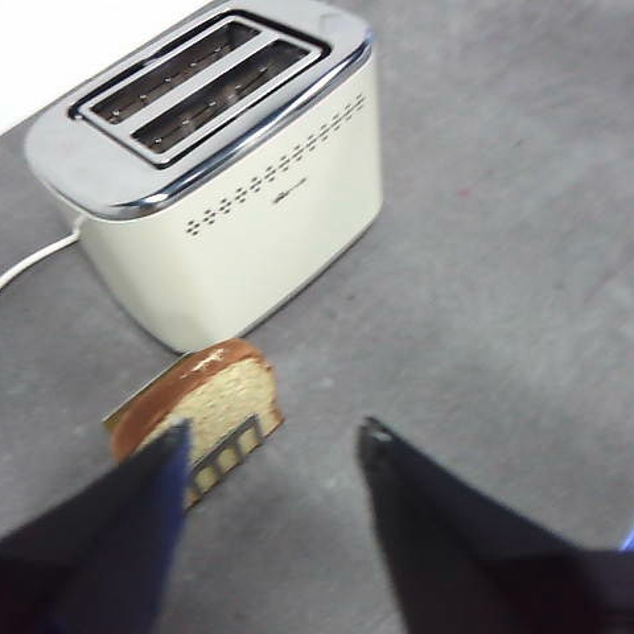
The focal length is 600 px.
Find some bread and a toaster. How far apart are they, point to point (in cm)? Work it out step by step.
Bread: at (221, 386), depth: about 35.2 cm
Toaster: at (215, 161), depth: about 36.7 cm
Gap across the image: about 13.6 cm
Depth gap = 36.7 - 35.2 = 1.5 cm
Distance = sqrt(gap across the image^2 + depth gap^2) = sqrt(13.6^2 + 1.5^2) = 13.7 cm
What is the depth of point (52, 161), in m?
0.391
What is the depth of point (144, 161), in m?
0.375
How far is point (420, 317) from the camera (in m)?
0.486
